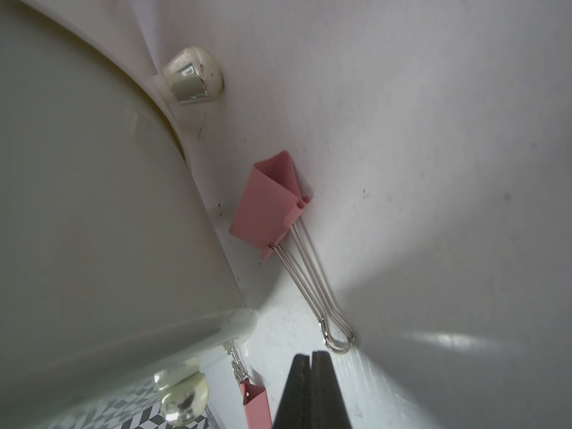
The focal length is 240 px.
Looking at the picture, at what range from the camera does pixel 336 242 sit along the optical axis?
8.6 centimetres

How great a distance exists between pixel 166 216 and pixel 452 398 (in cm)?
9.9

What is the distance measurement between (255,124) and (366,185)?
6.1 cm

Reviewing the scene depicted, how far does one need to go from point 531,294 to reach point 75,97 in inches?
4.83

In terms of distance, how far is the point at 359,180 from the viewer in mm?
71

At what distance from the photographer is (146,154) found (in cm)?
8.1

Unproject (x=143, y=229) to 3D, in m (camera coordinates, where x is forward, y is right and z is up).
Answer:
(0.066, -0.039, -0.004)

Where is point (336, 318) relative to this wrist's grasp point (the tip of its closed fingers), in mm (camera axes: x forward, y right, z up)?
(3, 14, 14)

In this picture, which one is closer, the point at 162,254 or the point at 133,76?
the point at 162,254

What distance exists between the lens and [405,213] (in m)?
0.06

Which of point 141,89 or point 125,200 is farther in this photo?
point 141,89

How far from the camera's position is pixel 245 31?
10.1cm

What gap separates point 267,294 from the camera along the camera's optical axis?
5.63 inches

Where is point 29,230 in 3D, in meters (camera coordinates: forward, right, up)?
(0.048, -0.051, -0.003)

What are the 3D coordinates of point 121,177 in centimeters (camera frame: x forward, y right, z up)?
(6.9, -4.7, 1.0)

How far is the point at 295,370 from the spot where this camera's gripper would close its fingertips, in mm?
16

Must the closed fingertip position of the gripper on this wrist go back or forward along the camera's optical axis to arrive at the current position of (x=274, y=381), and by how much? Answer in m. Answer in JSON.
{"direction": "forward", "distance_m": 0.073}

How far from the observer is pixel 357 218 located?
0.08 metres

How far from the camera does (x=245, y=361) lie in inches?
8.05

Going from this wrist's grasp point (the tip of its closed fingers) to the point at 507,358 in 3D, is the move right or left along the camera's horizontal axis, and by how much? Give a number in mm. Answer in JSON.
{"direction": "right", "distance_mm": 45}

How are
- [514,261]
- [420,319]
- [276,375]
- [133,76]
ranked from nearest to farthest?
1. [514,261]
2. [420,319]
3. [133,76]
4. [276,375]

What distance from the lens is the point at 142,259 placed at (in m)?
0.06

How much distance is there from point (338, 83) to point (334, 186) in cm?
2.9

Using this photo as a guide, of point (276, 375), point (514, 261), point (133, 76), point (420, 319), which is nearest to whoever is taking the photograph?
point (514, 261)

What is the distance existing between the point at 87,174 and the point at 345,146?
0.228 feet

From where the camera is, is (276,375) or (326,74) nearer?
(326,74)

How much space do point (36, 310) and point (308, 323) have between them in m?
0.10
